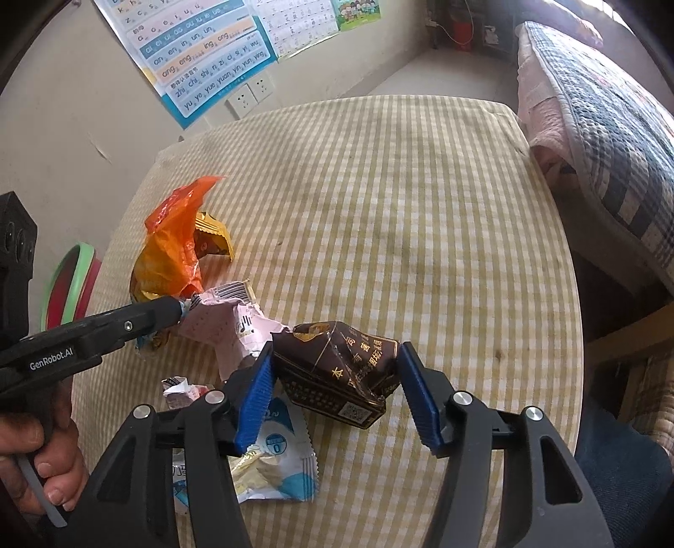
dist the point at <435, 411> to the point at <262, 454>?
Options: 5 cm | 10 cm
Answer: 10 cm
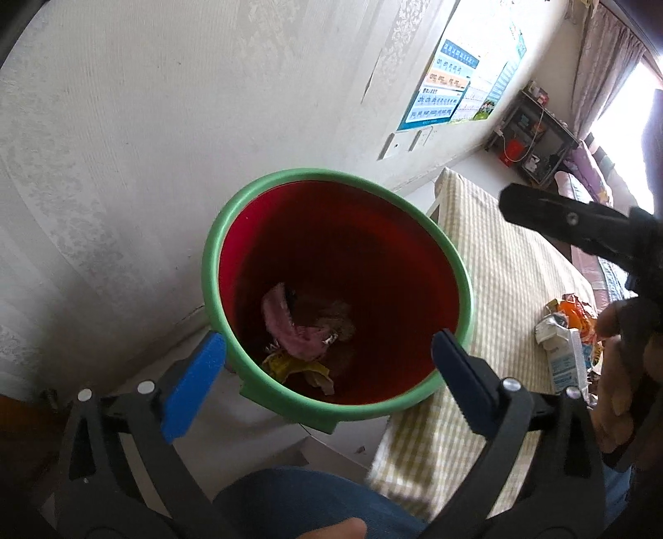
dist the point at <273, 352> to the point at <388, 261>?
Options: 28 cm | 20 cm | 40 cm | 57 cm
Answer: 20 cm
